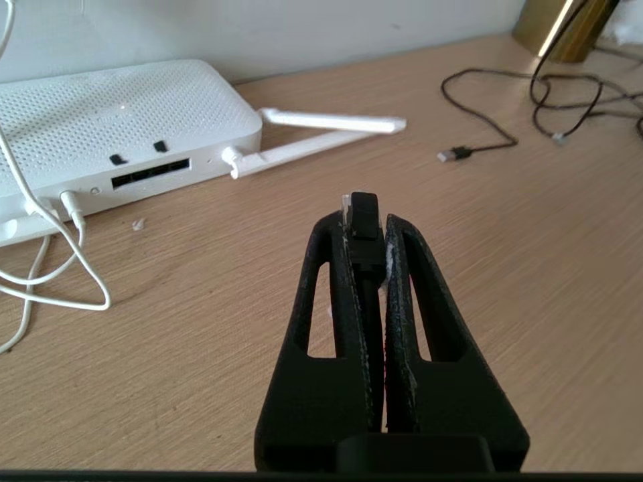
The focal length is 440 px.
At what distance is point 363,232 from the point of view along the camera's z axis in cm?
11.6

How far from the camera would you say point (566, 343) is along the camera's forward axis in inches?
11.15

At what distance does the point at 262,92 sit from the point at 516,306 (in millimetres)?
310

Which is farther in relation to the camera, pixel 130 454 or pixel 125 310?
pixel 125 310

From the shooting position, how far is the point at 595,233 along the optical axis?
0.372 m

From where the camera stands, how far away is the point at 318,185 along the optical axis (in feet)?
1.168

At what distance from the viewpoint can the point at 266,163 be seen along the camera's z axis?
0.331 m

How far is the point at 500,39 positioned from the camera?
0.637 m

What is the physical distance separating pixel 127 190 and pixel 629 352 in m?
0.357

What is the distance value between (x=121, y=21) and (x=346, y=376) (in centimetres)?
35.6

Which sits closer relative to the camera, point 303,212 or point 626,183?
point 303,212

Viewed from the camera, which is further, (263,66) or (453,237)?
(263,66)

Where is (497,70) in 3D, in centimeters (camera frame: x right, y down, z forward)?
(23.0, -22.2, 56.4)

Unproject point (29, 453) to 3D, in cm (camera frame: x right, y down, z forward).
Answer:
(-13.1, 9.6, 19.5)

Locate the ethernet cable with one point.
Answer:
(364,213)

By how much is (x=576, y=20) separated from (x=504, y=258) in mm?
442

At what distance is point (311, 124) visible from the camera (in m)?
0.364

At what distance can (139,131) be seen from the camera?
310 millimetres
